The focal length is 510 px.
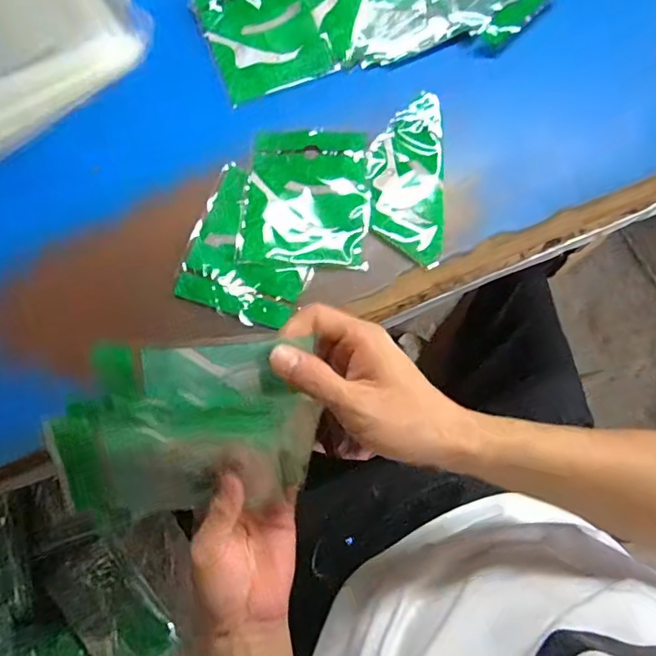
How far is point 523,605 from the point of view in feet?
1.169

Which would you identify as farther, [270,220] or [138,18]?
[138,18]

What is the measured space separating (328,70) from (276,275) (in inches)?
8.30

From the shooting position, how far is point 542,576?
1.229 ft

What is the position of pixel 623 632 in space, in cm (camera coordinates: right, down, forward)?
(18.2, 18.8, 31.3)

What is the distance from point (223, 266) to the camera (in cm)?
43.3

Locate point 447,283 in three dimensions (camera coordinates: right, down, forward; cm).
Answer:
(10.4, -3.9, 44.2)

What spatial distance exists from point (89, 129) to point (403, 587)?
49.5cm

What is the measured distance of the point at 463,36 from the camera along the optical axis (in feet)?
1.575

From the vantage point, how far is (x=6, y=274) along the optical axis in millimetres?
493

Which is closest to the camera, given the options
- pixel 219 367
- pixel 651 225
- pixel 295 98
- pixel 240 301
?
pixel 219 367

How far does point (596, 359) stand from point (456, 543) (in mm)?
880

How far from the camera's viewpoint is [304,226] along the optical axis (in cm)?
43.7

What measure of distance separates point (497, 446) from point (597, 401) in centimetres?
96.5

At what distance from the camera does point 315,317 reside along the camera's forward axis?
1.089ft

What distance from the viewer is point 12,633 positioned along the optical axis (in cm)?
94.7

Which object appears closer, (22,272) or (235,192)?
(235,192)

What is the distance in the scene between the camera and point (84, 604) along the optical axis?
3.243 feet

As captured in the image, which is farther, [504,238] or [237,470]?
[504,238]

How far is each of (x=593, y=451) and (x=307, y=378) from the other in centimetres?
19.2

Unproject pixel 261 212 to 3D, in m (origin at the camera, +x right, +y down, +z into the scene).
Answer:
(-0.058, -0.100, 0.440)

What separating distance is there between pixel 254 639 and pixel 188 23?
0.538 meters

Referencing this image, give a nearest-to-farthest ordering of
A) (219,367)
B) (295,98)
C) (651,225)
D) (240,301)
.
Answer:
(219,367)
(240,301)
(295,98)
(651,225)
